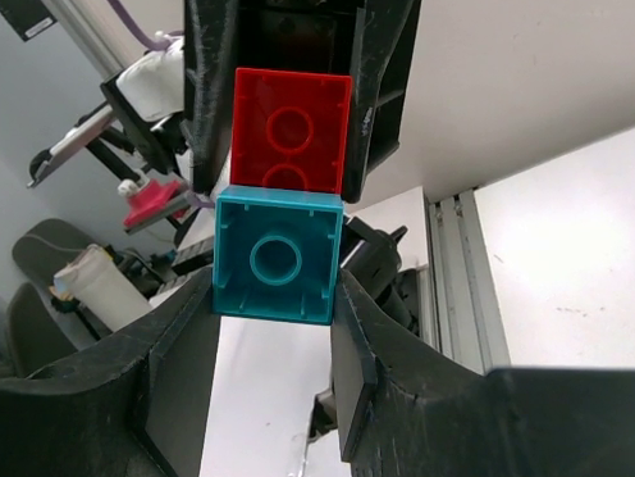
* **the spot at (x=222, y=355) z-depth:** 0.744 m
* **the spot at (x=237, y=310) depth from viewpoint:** 0.132 m
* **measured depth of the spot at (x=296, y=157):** 0.141 m
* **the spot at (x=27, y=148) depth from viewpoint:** 2.418 m
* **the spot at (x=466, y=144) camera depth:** 0.742 m
